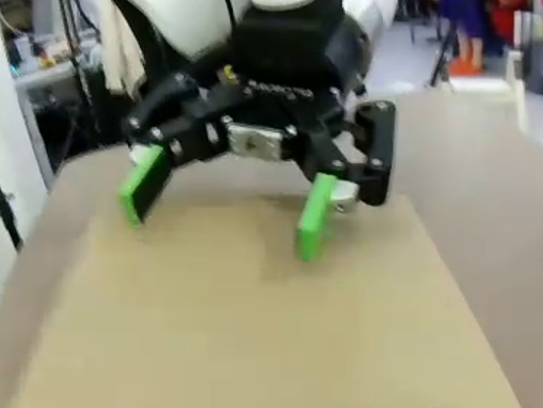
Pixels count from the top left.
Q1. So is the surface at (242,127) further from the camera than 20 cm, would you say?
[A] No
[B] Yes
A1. B

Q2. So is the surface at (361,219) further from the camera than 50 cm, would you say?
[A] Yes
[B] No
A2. B

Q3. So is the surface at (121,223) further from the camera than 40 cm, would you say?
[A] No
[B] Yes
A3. A

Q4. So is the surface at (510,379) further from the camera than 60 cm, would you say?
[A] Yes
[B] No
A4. B

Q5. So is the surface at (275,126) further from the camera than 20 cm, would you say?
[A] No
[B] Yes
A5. B

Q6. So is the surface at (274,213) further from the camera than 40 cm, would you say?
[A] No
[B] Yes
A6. A

